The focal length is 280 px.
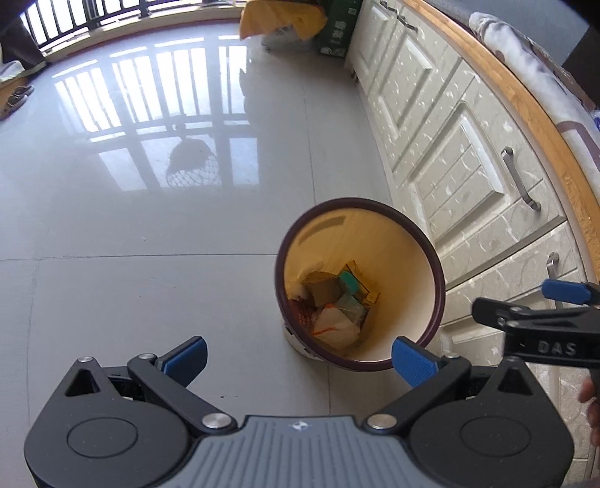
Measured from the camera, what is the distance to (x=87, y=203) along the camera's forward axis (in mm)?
626

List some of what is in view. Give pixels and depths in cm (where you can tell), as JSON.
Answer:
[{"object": "yellow bag", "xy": [281, 18]}, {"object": "round trash bin", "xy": [431, 262], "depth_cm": 39.6}]

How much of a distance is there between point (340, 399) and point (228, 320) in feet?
0.96

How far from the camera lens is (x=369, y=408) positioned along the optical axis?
0.55m

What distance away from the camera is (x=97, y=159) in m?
0.68

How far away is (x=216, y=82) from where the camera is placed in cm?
86.3

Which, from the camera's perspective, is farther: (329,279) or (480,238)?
(329,279)

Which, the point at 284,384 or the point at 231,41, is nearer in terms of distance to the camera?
the point at 284,384

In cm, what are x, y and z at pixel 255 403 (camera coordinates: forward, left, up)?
(52.9, 9.0, -26.7)

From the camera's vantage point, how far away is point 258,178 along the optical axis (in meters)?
0.72

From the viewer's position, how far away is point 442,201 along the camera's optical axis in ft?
1.59

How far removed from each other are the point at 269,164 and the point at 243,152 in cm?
9.0

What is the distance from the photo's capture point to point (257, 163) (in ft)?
2.41

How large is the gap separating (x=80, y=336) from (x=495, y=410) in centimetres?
74.5

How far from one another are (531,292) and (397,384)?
38.4cm

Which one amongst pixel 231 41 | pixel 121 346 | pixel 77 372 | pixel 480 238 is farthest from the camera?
pixel 231 41

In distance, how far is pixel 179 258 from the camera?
0.61 metres

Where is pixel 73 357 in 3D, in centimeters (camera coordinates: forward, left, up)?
(48.8, 54.4, -20.2)
